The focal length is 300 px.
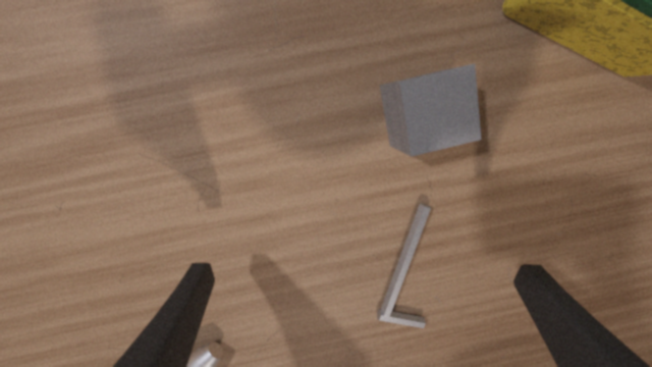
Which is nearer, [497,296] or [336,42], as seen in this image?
[336,42]

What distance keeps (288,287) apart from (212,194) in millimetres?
53

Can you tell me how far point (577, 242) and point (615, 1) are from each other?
106 millimetres

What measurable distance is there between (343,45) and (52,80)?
0.340 ft

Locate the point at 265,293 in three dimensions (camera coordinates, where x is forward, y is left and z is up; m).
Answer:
(0.137, 0.027, -0.049)

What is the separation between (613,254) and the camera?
0.148m

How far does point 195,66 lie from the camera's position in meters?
0.110

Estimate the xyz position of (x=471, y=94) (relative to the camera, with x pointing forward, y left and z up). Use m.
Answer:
(0.097, -0.046, 0.028)

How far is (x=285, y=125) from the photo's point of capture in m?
0.118

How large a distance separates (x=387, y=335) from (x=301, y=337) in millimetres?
42

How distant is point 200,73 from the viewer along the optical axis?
0.363ft

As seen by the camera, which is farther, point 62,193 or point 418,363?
point 418,363

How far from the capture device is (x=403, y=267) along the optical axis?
134 mm

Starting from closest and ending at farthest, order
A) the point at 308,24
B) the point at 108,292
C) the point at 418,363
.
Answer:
1. the point at 308,24
2. the point at 108,292
3. the point at 418,363

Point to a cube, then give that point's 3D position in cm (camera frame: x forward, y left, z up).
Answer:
(432, 110), at (9.7, -3.4, 2.3)

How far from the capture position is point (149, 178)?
119 mm

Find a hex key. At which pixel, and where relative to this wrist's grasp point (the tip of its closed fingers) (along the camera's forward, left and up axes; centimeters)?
(401, 272), offset (2.9, -2.0, -0.9)

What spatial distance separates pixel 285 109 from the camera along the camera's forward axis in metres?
0.116

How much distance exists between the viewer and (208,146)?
0.385 ft
